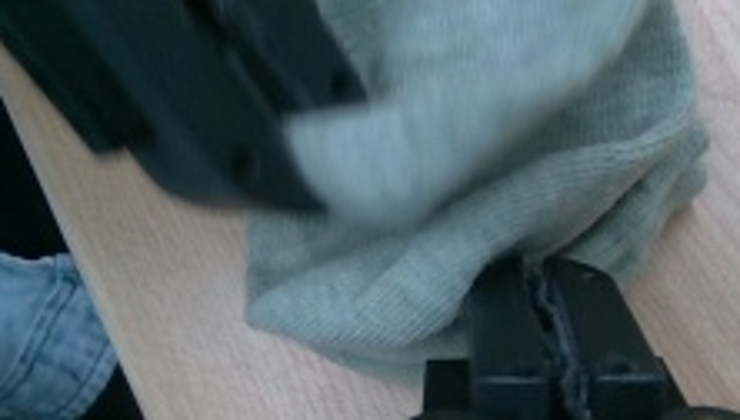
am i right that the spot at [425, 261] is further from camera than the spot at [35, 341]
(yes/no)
No
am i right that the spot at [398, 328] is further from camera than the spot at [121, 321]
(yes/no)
No
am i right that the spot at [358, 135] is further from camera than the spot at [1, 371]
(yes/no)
No
